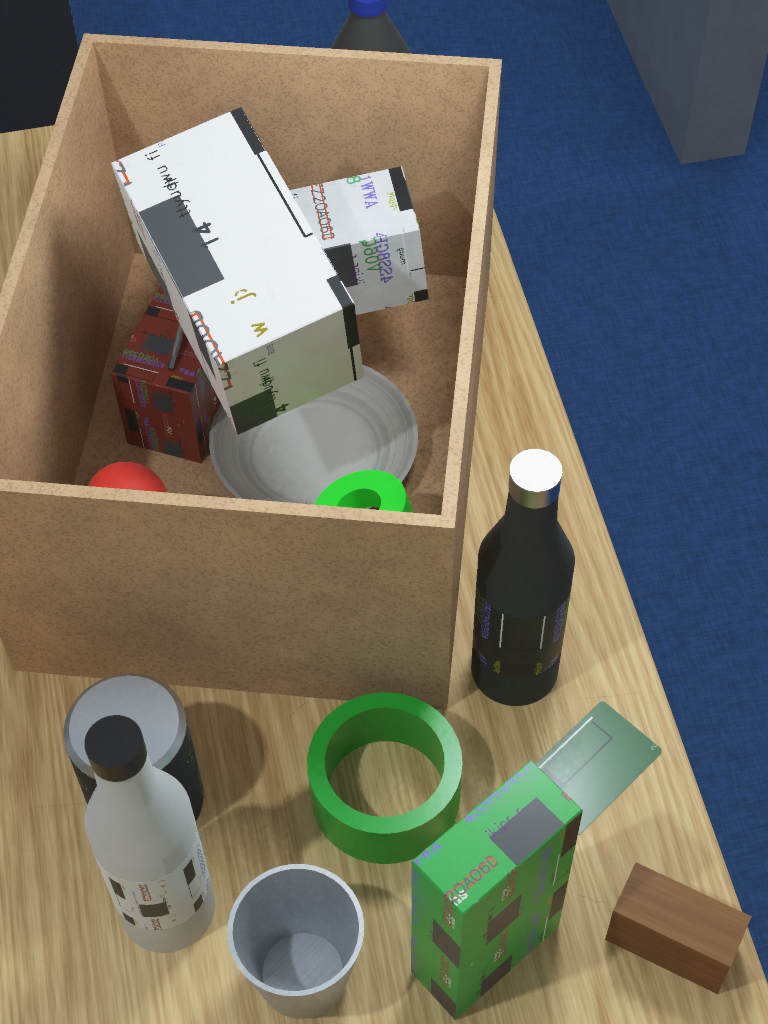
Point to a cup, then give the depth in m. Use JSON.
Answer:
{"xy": [297, 937], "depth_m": 1.019}

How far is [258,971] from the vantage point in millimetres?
995

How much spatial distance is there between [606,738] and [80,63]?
0.595 meters

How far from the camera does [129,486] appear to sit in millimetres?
1056

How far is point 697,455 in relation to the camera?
2272 millimetres

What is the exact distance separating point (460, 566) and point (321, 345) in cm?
21.6

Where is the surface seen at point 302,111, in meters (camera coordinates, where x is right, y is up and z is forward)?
(-0.060, 0.294, 1.204)

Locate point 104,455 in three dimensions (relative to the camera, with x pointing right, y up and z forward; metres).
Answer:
(-0.210, 0.042, 1.233)

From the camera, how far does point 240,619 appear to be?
1042mm

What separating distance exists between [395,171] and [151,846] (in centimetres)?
51.8

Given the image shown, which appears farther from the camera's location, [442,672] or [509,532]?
[442,672]

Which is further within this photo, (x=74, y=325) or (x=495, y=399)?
(x=495, y=399)

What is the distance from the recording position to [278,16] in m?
2.812

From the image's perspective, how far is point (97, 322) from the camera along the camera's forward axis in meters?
1.249

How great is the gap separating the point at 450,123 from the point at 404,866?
533 mm

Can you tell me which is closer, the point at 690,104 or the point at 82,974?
the point at 82,974

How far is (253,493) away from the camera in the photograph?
1.193 metres

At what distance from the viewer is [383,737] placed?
3.589ft
